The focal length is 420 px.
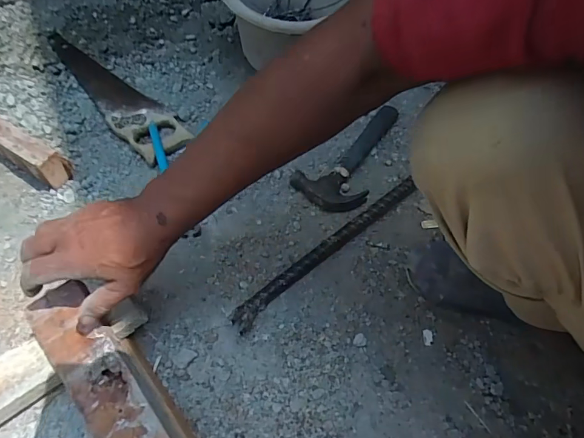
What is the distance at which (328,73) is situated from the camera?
0.983ft

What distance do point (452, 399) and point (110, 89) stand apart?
796 millimetres

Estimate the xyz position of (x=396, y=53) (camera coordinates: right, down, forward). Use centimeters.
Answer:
(6.8, -10.7, 27.3)

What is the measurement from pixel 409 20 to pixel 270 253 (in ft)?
1.41

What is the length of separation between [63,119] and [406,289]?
0.68 metres

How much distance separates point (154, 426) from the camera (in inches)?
16.37

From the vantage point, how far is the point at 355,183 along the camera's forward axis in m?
0.72

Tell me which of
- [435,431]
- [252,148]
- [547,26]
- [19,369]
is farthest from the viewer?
[435,431]

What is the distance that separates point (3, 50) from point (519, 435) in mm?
1168

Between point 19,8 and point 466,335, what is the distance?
1.17m

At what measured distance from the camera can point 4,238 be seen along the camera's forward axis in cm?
64.4

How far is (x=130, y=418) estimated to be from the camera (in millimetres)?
417

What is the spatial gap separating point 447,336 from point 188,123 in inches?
22.32

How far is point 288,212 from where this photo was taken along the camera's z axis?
0.68 meters

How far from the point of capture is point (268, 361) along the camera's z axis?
560 millimetres

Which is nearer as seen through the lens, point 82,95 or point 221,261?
point 221,261

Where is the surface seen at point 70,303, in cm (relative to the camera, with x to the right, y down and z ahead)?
(-24.8, 9.5, 47.1)

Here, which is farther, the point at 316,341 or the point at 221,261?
the point at 221,261

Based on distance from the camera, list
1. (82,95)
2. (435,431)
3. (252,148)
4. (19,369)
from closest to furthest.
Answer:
(252,148)
(19,369)
(435,431)
(82,95)

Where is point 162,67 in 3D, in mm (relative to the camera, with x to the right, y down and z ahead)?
(-264, -309, 871)

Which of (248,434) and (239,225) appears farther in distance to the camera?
(239,225)

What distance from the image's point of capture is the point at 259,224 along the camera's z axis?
0.67 meters

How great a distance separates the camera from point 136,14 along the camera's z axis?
97.2 cm
